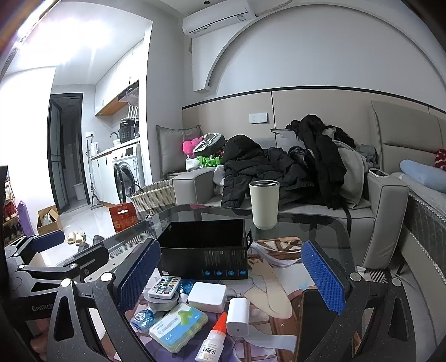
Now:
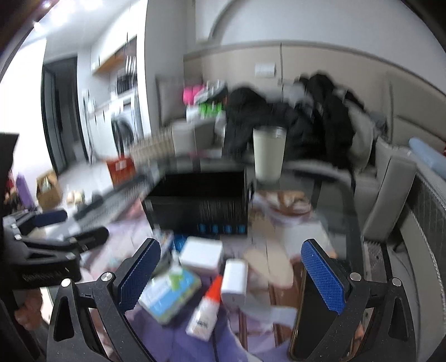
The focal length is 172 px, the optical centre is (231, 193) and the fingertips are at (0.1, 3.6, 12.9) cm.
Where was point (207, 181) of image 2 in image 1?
[209, 229]
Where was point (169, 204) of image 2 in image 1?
[175, 252]
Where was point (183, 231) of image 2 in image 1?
[190, 278]
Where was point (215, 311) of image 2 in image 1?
[222, 340]
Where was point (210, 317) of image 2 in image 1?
[217, 345]
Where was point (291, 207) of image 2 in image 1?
[287, 248]
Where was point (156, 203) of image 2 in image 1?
[164, 251]
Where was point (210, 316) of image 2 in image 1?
[217, 344]
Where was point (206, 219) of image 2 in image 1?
[210, 264]
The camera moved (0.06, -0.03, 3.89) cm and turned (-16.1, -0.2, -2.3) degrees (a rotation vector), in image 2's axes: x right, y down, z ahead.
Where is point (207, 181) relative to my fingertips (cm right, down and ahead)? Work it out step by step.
Same point in image 1: (209, 229)
Lens distortion: small
Without the rotation = (209, 229) rotated by (16.1, 0.2, 2.3) degrees = (210, 179)
Shift in x = 210 − 207 = 3 px, too small to triangulate
Depth ≈ 36.0 cm
Right of the camera = (x − centre x) × depth ÷ focal length = (207 − 231) × 36.0 ÷ 172 = -5.0 cm
Down from the camera = (y − centre y) × depth ÷ focal length = (181 − 193) × 36.0 ÷ 172 = -2.5 cm
Offset = (right, down, depth) − fingertips = (-5.0, -2.5, 36.0) − (0.1, 3.6, 12.9) = (-5.1, -6.1, 23.1) cm
Would the fingertips close on that exact spot? no
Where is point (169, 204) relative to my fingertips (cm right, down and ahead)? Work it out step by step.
Same point in image 1: (175, 252)
Lens distortion: too large to triangulate
Depth ≈ 25.8 cm
Right of the camera ≈ -9.7 cm
Down from the camera ≈ 1.8 cm
Offset = (right, down, depth) − fingertips = (-9.7, 1.8, 25.8) − (0.1, 3.6, 12.9) = (-9.8, -1.8, 12.9) cm
Would the fingertips close on that exact spot? no
